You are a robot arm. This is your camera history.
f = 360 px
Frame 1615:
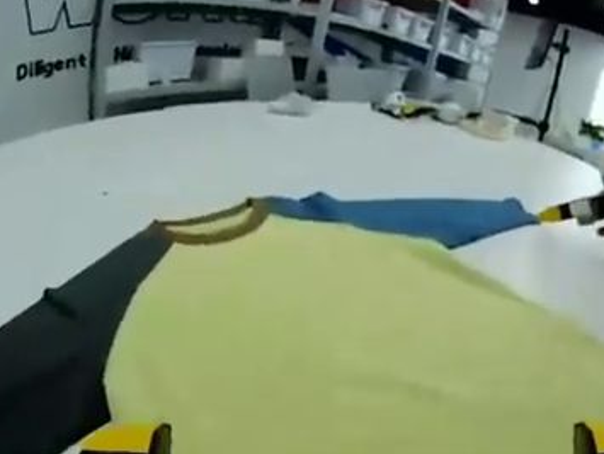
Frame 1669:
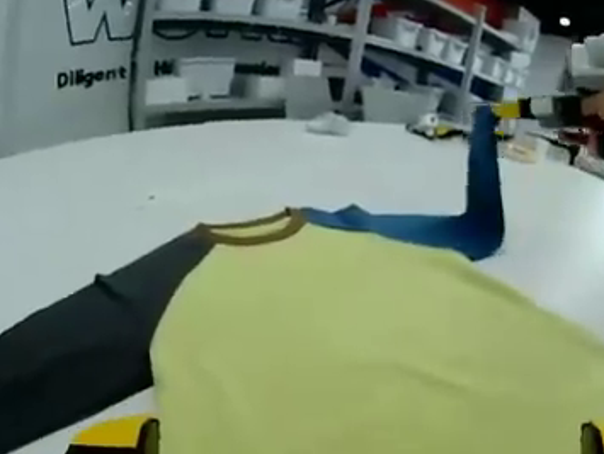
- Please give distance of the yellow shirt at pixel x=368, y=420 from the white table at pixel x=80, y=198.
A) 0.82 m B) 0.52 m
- B
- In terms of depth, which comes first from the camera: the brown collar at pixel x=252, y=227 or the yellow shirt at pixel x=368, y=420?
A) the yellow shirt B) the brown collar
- A
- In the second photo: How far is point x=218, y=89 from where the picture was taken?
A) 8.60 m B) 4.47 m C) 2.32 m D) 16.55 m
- C
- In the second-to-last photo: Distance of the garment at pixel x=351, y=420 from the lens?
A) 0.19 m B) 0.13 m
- A
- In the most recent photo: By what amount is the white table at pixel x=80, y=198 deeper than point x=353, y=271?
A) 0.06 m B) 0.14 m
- B
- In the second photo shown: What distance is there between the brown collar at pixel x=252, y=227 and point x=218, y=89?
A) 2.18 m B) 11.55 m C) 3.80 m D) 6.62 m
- A
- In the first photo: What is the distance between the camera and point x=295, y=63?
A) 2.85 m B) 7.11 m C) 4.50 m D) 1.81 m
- A
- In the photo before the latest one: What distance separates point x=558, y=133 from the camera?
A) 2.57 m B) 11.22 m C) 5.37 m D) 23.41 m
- A
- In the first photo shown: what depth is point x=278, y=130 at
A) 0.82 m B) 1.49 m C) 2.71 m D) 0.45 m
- A
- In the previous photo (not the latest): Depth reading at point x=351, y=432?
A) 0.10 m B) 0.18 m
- B
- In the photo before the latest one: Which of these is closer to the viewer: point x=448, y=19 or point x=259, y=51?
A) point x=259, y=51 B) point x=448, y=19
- A
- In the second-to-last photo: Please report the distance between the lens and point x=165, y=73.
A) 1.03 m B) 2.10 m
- B
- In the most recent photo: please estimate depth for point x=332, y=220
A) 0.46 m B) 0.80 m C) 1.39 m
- A
